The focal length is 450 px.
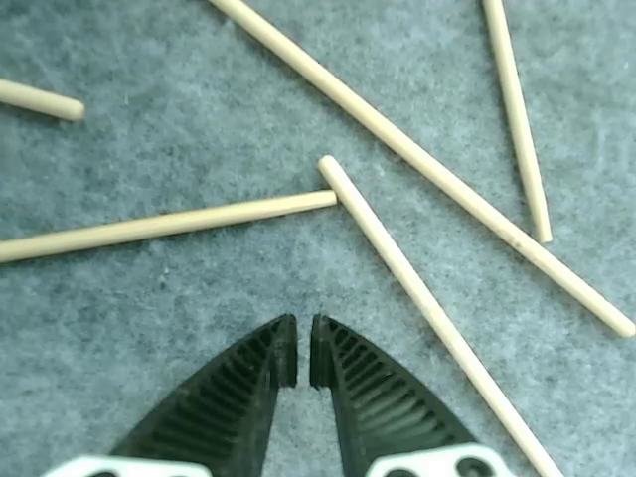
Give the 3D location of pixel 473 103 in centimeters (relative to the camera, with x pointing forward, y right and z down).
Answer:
(14.3, 4.6, -4.3)

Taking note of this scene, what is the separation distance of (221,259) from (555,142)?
0.11 m

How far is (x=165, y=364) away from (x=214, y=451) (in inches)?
2.17

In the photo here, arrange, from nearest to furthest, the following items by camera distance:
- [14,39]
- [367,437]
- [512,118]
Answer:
1. [367,437]
2. [14,39]
3. [512,118]

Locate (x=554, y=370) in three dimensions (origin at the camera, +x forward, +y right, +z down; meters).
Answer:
(0.146, 0.073, 0.043)

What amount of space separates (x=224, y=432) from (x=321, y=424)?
57mm

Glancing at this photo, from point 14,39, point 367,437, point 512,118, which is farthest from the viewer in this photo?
point 512,118

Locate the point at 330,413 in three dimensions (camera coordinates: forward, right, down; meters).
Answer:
(0.135, 0.000, 0.052)

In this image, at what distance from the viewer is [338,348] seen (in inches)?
4.29

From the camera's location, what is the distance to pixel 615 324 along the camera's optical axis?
14.7 centimetres

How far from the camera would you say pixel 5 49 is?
122 mm

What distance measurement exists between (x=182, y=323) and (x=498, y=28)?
0.13m

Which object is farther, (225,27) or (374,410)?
(225,27)

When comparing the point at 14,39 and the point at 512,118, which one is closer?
the point at 14,39

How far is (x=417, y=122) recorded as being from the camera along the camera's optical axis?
0.14 m

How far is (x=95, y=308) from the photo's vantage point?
0.12 metres

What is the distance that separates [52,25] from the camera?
4.87 inches

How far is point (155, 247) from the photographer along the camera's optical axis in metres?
0.13

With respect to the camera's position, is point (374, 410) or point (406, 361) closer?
point (374, 410)

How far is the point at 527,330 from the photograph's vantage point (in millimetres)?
145

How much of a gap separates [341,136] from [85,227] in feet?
0.25

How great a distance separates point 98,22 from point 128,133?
32 millimetres

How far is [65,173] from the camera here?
124 mm
